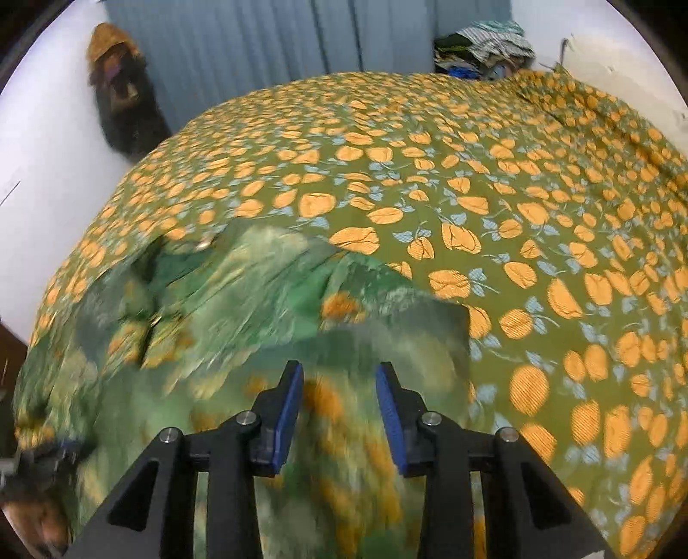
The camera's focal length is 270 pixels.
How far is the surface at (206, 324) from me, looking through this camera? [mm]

206 mm

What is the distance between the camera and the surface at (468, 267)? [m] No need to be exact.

0.24 m

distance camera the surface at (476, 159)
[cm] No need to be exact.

37 cm

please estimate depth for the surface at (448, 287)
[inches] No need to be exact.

9 in

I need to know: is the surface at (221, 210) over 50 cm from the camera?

nope

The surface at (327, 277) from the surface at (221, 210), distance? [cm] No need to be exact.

26 cm

